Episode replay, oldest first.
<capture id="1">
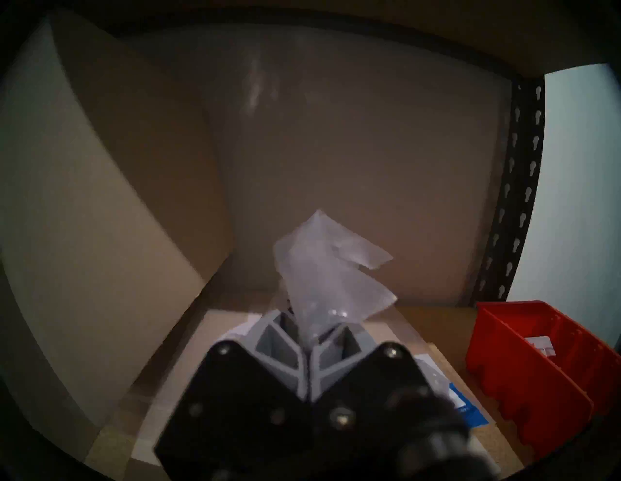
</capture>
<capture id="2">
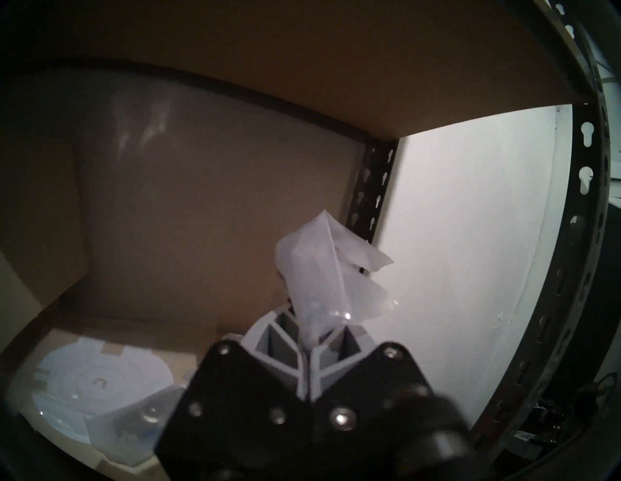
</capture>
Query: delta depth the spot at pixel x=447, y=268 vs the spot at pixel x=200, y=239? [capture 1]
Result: 0.167 metres
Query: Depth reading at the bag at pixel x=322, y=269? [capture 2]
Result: 0.119 metres
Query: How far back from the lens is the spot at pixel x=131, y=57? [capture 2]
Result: 0.226 metres
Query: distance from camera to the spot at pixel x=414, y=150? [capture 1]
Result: 0.306 metres
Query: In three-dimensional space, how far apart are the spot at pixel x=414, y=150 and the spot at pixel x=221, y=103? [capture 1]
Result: 0.259 metres
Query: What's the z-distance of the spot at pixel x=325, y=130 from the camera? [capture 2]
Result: 0.358 metres
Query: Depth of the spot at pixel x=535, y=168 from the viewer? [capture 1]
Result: 0.275 metres
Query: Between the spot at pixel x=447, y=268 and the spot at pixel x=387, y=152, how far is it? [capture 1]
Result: 0.202 metres
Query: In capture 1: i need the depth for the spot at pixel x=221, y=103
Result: 0.279 metres
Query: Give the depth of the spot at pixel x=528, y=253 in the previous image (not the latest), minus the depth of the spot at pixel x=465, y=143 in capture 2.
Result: -0.097 metres
